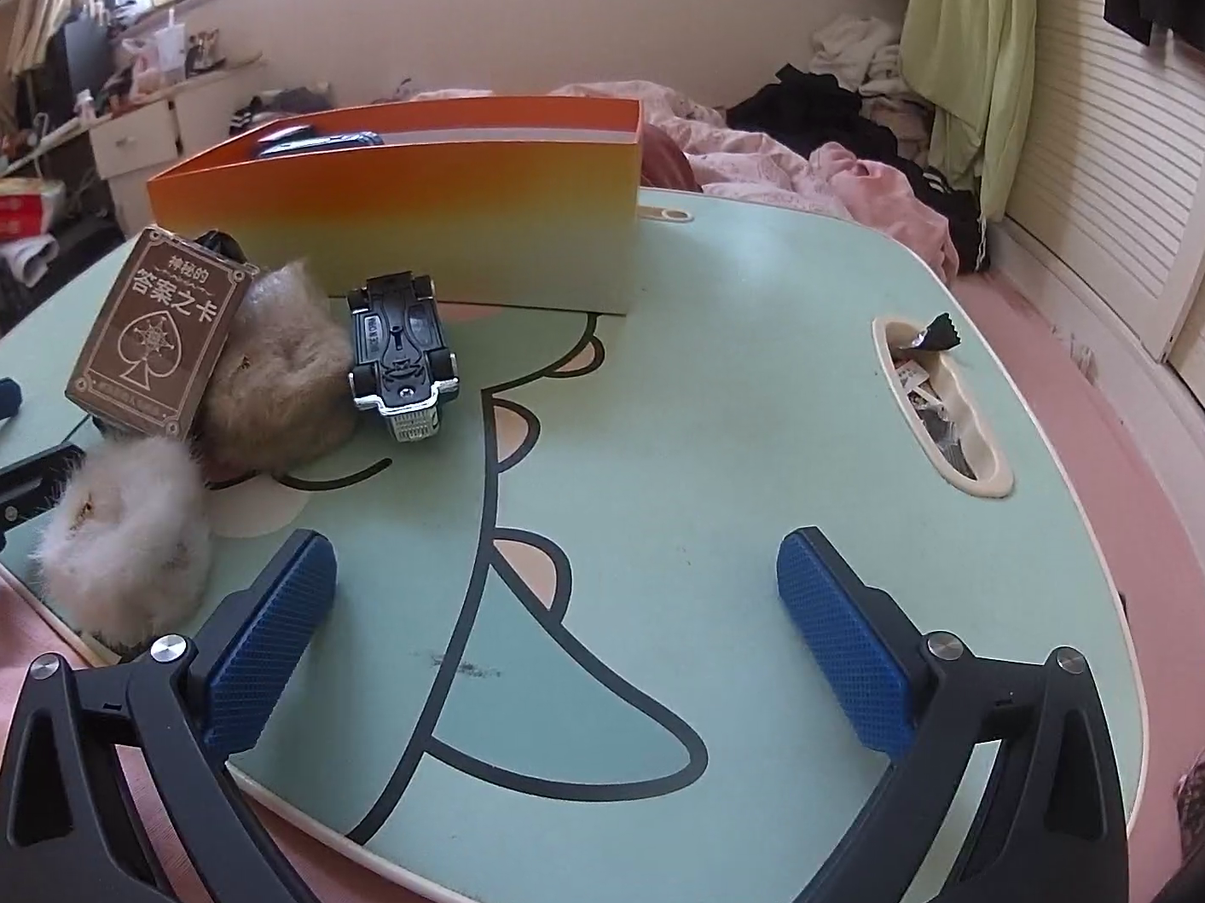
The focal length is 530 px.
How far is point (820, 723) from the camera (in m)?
0.09
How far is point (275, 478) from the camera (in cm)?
13.8
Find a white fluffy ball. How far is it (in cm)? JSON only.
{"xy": [124, 538], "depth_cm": 8.7}
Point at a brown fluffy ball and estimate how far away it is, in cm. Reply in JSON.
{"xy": [286, 384], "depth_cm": 13.1}
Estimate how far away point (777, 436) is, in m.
0.15
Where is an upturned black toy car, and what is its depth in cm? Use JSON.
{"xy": [405, 350], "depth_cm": 14.8}
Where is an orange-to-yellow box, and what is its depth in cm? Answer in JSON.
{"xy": [422, 214], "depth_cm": 18.8}
